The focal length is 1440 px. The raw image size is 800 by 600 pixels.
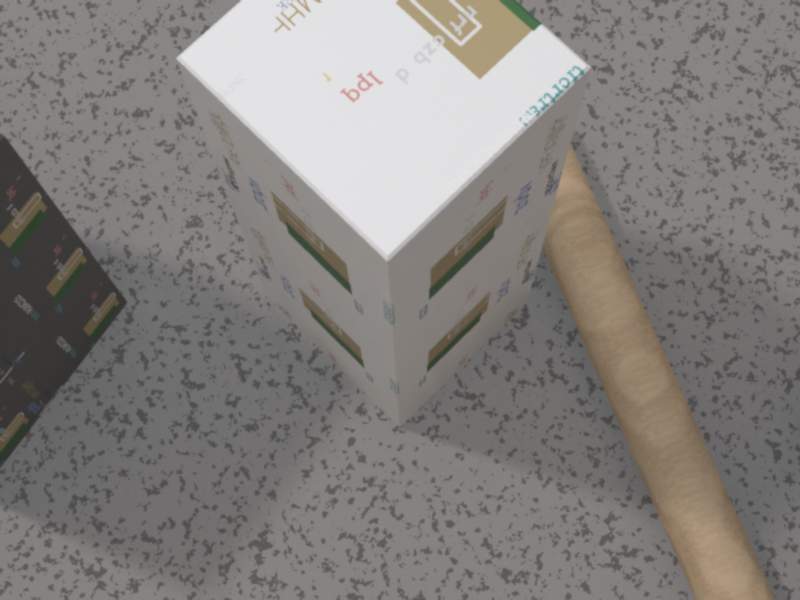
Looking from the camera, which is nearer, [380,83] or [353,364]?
[380,83]

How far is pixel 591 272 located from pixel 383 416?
0.295ft

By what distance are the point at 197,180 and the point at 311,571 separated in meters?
0.152

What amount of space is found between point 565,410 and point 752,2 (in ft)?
0.583

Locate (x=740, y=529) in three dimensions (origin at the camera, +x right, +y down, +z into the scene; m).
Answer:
(0.114, 0.077, 0.481)

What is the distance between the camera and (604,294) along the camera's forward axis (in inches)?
19.62

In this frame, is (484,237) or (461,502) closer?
(484,237)

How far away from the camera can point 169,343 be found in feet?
1.712

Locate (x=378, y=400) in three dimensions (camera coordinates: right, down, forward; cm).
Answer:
(-0.8, 3.5, 50.1)

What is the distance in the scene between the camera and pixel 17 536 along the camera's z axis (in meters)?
0.504

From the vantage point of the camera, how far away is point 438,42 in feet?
1.081

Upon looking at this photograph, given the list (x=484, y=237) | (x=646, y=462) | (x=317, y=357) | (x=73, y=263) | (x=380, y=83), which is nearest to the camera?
(x=380, y=83)

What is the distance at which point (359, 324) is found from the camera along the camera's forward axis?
41.1 centimetres

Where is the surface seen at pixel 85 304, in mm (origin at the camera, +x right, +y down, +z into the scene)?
(-107, 2, 489)

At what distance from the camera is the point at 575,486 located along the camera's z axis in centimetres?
50.6

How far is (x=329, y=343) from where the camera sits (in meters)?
0.490

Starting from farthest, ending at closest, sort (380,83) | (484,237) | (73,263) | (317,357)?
(317,357) > (73,263) > (484,237) > (380,83)

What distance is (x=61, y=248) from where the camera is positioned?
0.444 m

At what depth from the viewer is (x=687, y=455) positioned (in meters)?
0.483

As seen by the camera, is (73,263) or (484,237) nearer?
(484,237)

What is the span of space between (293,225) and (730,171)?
22.4 centimetres

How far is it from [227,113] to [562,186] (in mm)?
203
